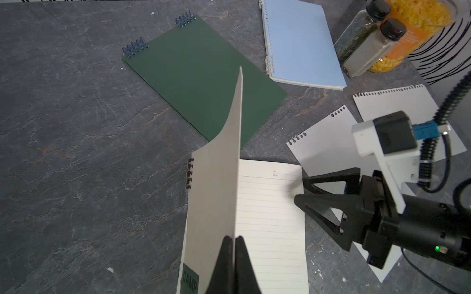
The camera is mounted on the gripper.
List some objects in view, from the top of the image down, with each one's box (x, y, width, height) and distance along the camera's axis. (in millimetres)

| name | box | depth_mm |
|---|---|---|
| light blue notebook | [259, 0, 87, 90] | 388 |
| glass spice jar | [334, 0, 57, 64] | 339 |
| green notebook | [122, 15, 165, 131] | 321 |
| white torn paper sheet | [353, 84, 113, 77] | 417 |
| white torn paper sheet | [287, 105, 127, 177] | 323 |

